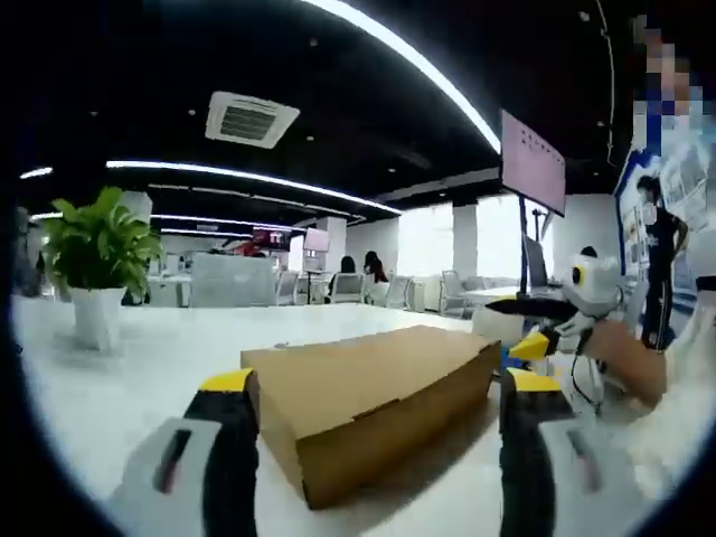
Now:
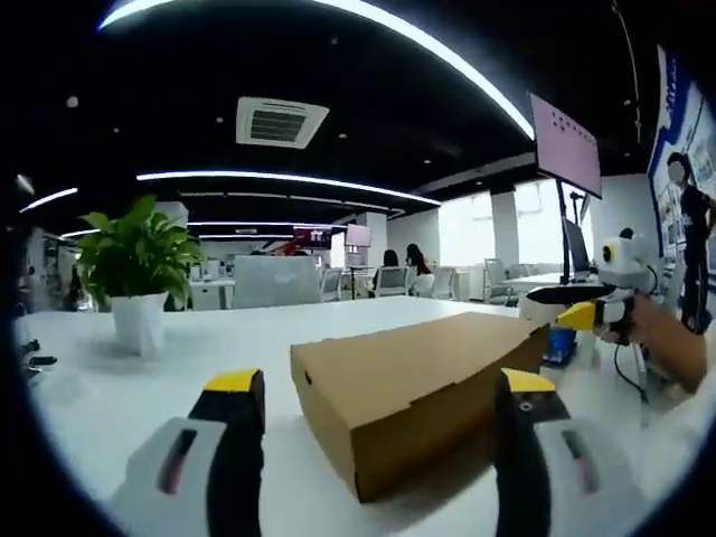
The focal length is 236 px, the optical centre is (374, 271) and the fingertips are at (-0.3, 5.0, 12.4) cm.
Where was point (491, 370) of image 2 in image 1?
[438, 387]
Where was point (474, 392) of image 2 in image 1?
[420, 408]
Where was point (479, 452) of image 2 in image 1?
[425, 465]
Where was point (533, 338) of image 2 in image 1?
[482, 355]
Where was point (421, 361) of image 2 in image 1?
[371, 374]
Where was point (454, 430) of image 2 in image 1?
[399, 444]
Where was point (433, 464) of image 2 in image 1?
[379, 476]
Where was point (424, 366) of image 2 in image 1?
[375, 379]
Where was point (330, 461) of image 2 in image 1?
[282, 468]
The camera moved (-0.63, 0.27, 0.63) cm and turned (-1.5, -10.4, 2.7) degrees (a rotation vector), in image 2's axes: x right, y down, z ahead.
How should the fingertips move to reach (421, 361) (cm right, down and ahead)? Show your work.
Same point in image 1: (371, 374)
Lens distortion: small
Without the rotation = (371, 374) rotated by (1.5, 10.4, -2.7) degrees = (419, 367)
Disparity in y = 367 - 361 = 6 px, too small to triangulate
Depth by eye ≈ 18.7 cm
Right of the camera ≈ 3.9 cm
Down from the camera ≈ 7.6 cm
From the fingertips = (right, down, depth) - fingertips = (3.9, 7.6, 18.7) - (-0.3, 5.0, 12.4) = (4.2, 2.6, 6.3) cm
Between the fingers? no
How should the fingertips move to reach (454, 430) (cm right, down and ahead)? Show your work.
Same point in image 1: (399, 444)
Lens distortion: too large to triangulate
Depth by eye ≈ 14.7 cm
Right of the camera ≈ 6.3 cm
Down from the camera ≈ 12.5 cm
From the fingertips = (right, down, depth) - fingertips = (6.3, 12.5, 14.7) - (-0.3, 5.0, 12.4) = (6.6, 7.5, 2.3) cm
Between the fingers? no
